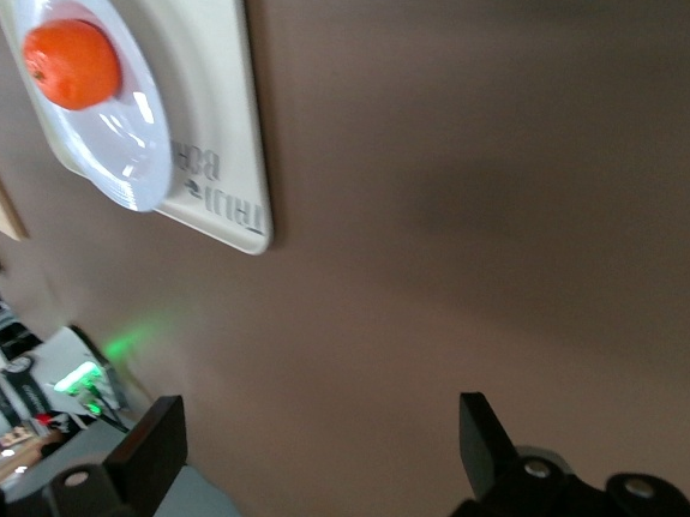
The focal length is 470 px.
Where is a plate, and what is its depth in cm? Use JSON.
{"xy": [118, 138], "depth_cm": 47.8}
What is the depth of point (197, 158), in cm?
41.5
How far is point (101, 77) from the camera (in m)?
0.40
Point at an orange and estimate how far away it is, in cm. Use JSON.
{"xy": [72, 64], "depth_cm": 38.1}
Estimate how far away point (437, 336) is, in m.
0.34
